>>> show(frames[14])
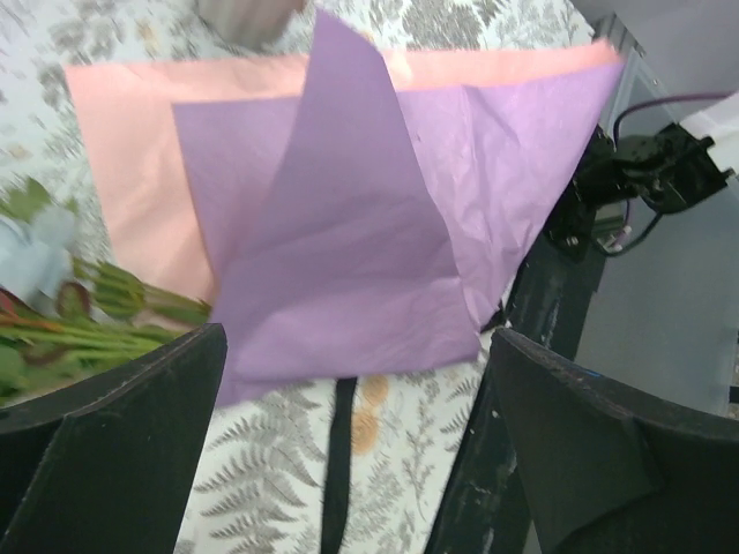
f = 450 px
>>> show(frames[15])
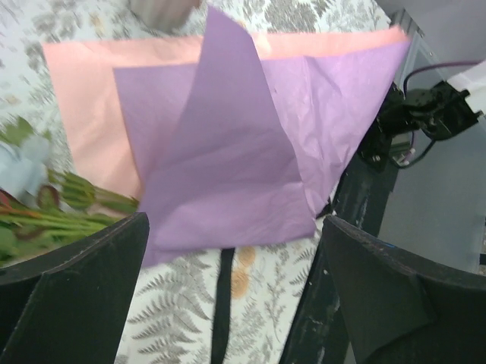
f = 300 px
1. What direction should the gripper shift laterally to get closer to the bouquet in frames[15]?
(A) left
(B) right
A
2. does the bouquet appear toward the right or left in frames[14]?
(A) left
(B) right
A
